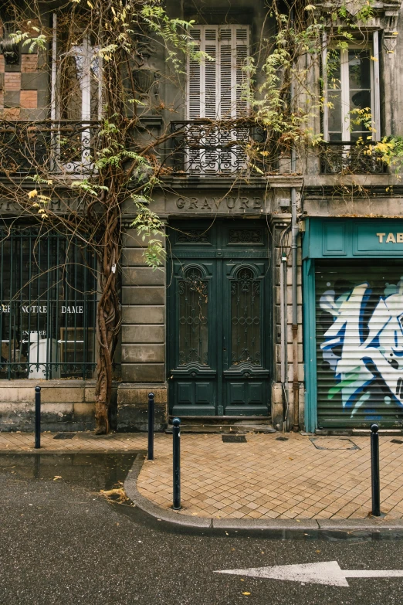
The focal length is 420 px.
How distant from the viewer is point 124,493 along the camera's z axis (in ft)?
17.9

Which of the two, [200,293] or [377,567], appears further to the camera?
[200,293]

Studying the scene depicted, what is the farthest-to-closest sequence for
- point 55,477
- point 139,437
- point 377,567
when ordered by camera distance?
point 139,437 > point 55,477 > point 377,567

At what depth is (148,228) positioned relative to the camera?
7277 mm

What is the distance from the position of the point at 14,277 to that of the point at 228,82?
6.02m

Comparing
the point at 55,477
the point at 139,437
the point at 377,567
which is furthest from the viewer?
the point at 139,437

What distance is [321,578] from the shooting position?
371 cm

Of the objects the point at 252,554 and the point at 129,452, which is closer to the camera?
the point at 252,554

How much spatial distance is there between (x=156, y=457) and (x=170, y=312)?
293 centimetres

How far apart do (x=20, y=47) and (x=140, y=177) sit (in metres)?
3.94

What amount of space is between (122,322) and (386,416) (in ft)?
18.0

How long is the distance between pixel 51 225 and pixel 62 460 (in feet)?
14.6

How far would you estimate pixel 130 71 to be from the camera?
316 inches

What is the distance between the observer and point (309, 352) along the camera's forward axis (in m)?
8.16

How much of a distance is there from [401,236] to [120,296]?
5609 mm

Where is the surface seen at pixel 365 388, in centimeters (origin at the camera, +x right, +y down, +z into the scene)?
(321, 168, 827)

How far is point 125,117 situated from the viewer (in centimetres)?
804

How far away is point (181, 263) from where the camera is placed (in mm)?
8586

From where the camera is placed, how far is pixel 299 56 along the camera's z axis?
8.20 m

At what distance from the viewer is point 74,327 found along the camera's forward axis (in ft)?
28.0

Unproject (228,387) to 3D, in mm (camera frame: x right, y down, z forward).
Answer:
(538, 1716, 8547)

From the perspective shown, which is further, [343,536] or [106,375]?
[106,375]

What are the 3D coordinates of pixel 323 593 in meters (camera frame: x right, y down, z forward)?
(1.01, 2.41, 3.51)
